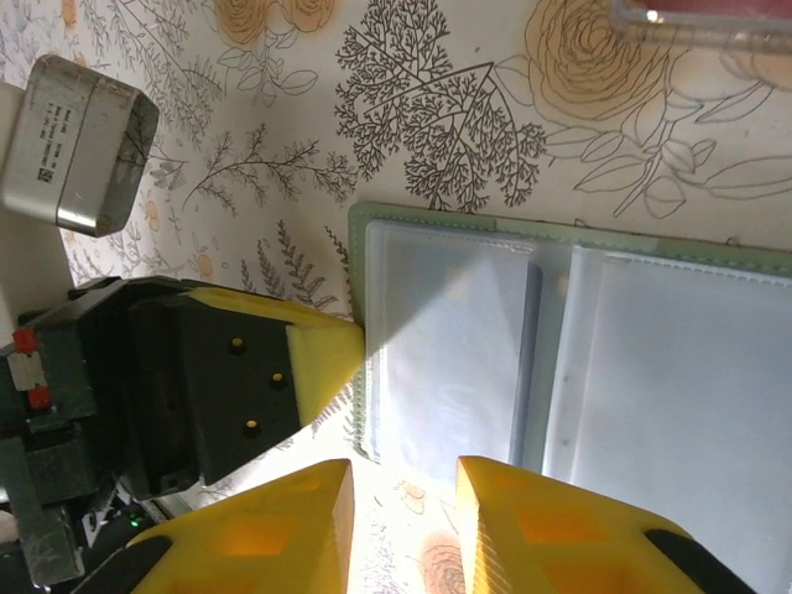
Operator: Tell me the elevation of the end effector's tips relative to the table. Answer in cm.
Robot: The tips are 6.9 cm up.
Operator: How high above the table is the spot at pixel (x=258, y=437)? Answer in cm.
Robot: It's 5.4 cm up.
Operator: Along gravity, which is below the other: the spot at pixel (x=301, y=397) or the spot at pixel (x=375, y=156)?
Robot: It's the spot at pixel (x=375, y=156).
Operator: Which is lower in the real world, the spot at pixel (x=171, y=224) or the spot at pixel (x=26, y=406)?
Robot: It's the spot at pixel (x=171, y=224).
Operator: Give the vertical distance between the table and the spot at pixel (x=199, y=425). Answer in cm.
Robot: Its height is 6.8 cm.
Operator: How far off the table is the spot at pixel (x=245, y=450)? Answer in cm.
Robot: It's 5.8 cm up.
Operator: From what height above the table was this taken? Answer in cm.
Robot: The camera is at 13.1 cm.
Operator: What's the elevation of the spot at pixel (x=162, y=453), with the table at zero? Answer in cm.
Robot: It's 7.6 cm up.
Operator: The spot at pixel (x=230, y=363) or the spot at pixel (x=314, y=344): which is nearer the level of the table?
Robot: It's the spot at pixel (x=314, y=344).
